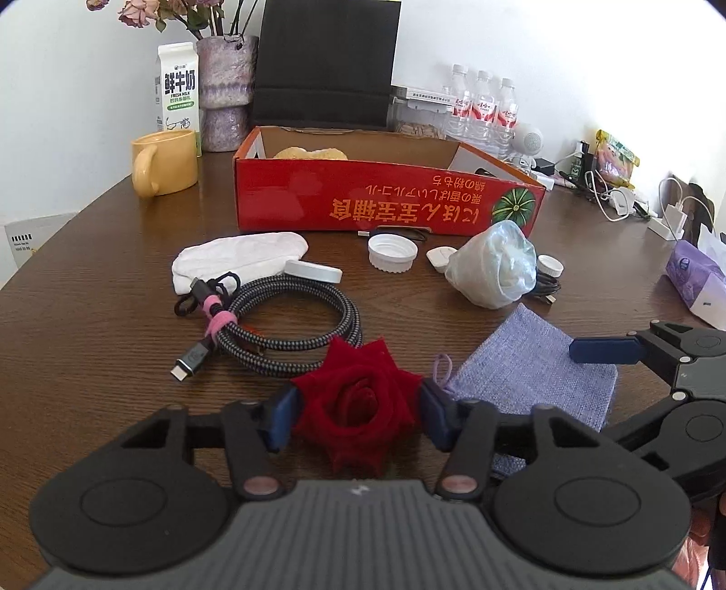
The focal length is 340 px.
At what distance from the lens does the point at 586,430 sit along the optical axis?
0.072 meters

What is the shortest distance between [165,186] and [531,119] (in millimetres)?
815

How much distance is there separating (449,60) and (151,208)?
2.209 ft

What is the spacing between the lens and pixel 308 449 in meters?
0.147

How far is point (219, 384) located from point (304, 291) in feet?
0.287

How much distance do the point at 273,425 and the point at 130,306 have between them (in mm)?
185

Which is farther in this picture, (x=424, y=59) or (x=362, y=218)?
(x=424, y=59)

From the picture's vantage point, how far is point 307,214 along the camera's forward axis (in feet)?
0.989

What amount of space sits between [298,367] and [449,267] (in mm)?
142

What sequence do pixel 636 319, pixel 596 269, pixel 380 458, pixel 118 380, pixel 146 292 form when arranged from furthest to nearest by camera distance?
pixel 596 269 > pixel 636 319 > pixel 146 292 > pixel 118 380 > pixel 380 458

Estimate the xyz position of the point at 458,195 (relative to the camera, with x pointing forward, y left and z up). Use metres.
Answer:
(0.316, -0.097, 0.107)

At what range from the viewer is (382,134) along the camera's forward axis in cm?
47.3

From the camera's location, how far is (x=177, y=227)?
0.312 meters

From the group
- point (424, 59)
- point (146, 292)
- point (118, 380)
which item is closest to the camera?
point (118, 380)

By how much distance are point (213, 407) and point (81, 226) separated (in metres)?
0.337

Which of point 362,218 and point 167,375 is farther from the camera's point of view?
point 362,218

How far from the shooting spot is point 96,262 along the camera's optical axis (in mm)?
247

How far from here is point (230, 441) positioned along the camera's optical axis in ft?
0.249

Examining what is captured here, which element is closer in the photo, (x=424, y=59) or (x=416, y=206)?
(x=416, y=206)

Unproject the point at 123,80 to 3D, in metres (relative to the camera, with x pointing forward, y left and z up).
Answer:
(0.516, 0.559, 0.526)

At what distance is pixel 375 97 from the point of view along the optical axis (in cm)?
55.2

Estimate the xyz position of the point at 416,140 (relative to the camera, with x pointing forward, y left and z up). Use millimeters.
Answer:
(486, -88, 258)

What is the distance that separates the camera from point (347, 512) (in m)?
0.052
